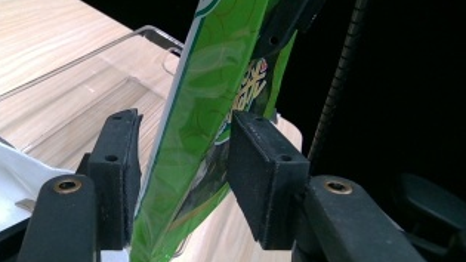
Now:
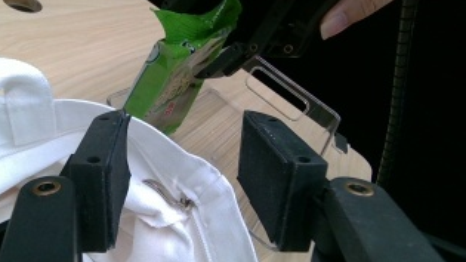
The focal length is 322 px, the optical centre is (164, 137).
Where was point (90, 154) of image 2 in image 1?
on the gripper
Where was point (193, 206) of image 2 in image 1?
hidden
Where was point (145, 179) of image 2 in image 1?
[19, 201]
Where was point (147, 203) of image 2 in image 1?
hidden
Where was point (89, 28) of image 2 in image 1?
out of view
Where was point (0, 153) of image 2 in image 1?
out of view
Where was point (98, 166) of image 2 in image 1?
on the gripper
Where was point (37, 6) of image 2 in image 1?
out of view
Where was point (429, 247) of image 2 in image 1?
on the gripper
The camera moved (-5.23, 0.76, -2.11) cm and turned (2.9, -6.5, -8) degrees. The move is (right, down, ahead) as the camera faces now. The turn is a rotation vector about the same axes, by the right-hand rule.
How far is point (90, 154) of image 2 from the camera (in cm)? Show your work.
Same point in image 1: it moves with the camera, so can't triangulate
Estimated depth ≈ 8.4 cm
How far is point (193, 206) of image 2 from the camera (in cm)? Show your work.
Same point in image 1: hidden, so can't triangulate
Estimated depth ≈ 19.5 cm
